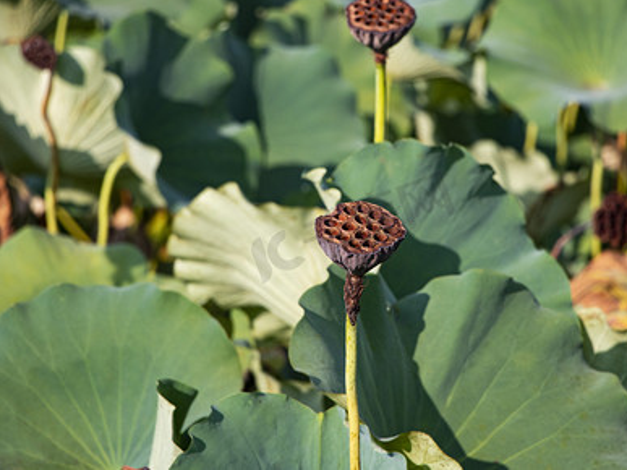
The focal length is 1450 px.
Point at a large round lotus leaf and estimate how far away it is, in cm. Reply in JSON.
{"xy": [449, 217], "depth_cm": 175.9}
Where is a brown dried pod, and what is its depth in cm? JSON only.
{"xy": [358, 243], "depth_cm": 133.2}
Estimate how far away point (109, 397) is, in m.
1.724
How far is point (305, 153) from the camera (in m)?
2.550
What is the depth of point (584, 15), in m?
2.591
